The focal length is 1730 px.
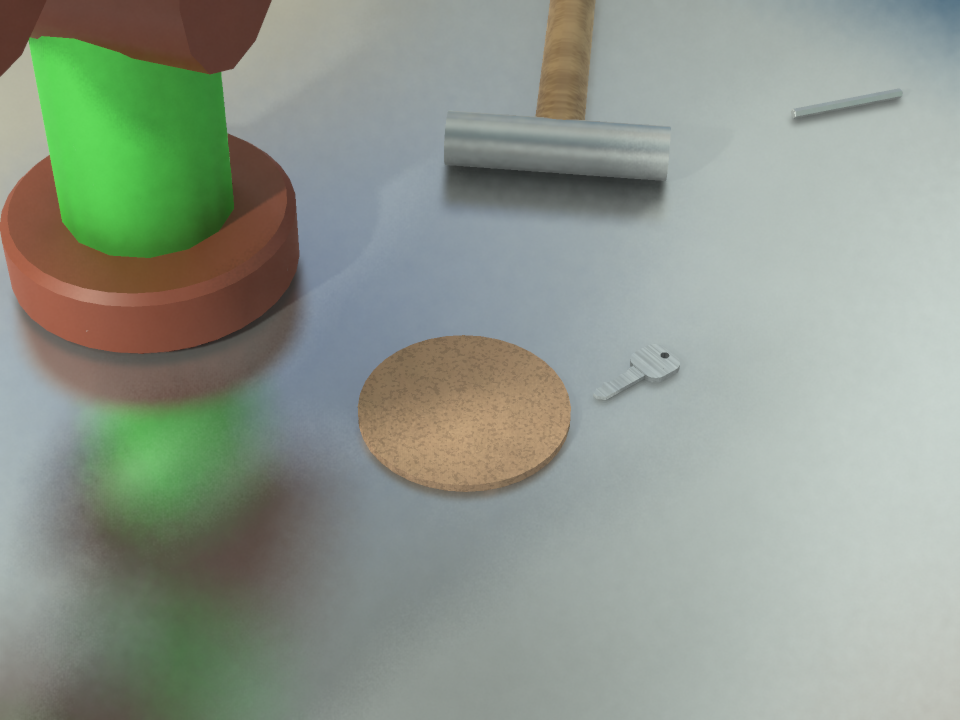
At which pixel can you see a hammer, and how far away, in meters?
(560,118), 0.851 meters

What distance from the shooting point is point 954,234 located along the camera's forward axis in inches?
32.71

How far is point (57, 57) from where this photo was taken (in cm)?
69.0

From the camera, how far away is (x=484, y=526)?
2.259 feet

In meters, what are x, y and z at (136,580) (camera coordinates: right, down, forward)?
(-0.132, 0.085, 0.665)

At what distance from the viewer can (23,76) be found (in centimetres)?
91.4

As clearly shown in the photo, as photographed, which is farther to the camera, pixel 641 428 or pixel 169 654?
pixel 641 428

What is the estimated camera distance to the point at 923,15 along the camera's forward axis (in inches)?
38.41

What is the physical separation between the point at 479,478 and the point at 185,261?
165mm

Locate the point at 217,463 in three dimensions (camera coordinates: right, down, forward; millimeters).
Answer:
(-108, 43, 711)

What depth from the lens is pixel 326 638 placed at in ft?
2.120

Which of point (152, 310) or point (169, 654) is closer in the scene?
point (169, 654)

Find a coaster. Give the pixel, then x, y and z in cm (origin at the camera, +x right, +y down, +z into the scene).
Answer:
[464,413], at (-0.7, 2.3, 72.9)

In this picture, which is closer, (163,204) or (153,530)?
(153,530)

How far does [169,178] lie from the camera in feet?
2.391

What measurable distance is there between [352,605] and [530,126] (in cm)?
28.9

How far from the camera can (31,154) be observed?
0.864 meters

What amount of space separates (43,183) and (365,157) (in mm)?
163

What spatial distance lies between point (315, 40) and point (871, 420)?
0.387 m
